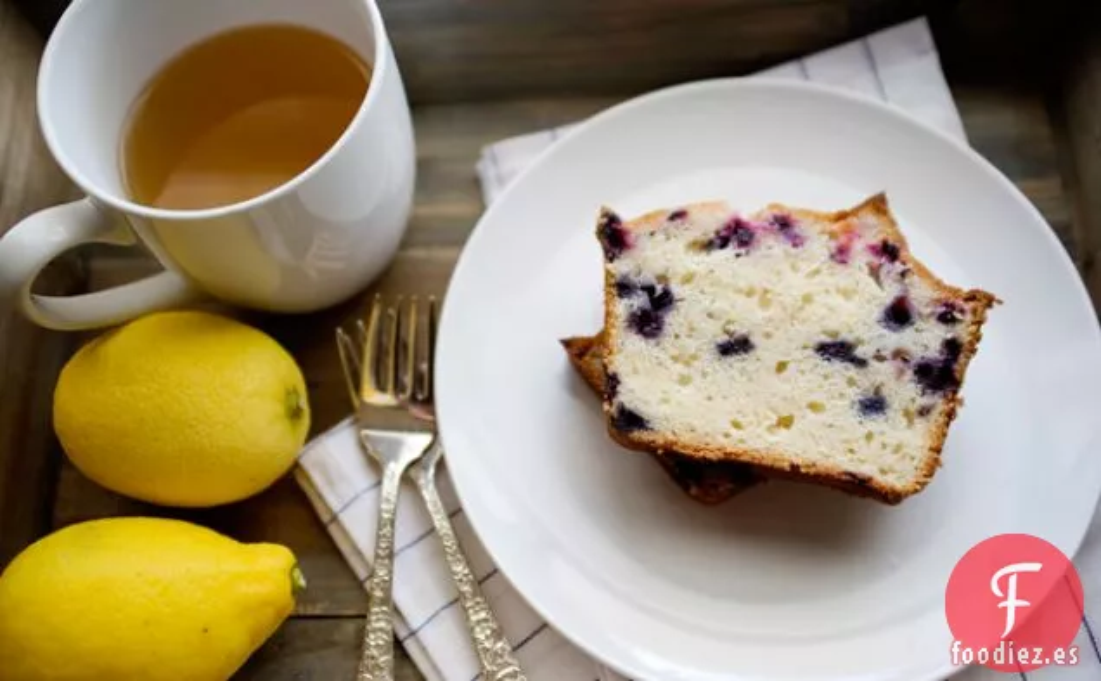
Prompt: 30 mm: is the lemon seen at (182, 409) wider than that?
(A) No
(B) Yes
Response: B

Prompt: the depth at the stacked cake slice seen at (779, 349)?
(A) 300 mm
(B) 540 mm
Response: B

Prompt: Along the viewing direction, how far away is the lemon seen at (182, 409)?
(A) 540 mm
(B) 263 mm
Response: A

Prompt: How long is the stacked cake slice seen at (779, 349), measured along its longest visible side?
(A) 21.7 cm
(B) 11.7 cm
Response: B

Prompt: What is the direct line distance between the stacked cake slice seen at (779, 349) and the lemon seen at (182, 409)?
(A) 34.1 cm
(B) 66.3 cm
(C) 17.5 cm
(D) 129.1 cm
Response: C

